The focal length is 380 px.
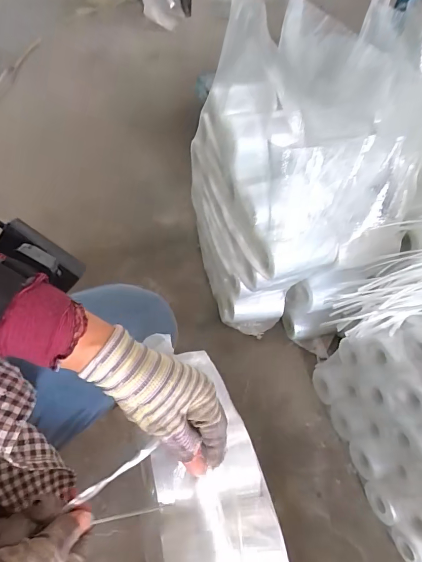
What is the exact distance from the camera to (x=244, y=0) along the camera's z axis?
63.9cm

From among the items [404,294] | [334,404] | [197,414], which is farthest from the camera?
[334,404]

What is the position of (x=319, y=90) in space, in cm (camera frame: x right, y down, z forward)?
(17.1, -30.0, 65.9)

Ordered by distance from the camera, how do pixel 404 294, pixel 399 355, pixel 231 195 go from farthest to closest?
pixel 231 195 → pixel 399 355 → pixel 404 294

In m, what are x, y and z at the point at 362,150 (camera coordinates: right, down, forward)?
(0.168, -0.143, 0.454)

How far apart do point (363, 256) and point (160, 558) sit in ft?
1.629

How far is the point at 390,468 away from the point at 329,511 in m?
0.140

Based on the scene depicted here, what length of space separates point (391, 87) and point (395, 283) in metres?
0.244

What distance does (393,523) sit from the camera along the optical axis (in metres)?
0.630

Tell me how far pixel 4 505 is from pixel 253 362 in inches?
23.36

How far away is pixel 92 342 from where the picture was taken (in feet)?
0.878

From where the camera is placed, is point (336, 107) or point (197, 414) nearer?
point (197, 414)

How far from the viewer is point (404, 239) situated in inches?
24.45

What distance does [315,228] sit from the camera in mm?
520

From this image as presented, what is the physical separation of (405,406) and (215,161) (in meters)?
0.517

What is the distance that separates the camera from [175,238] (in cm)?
101.3

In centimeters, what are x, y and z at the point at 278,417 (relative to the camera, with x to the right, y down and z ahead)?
(13.8, 28.4, 76.5)

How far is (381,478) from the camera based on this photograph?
0.641 metres

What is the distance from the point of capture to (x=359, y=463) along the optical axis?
68.8 cm

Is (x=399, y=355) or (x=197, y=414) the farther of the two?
(x=399, y=355)

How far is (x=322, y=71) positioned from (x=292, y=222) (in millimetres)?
271

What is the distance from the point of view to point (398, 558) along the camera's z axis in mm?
632
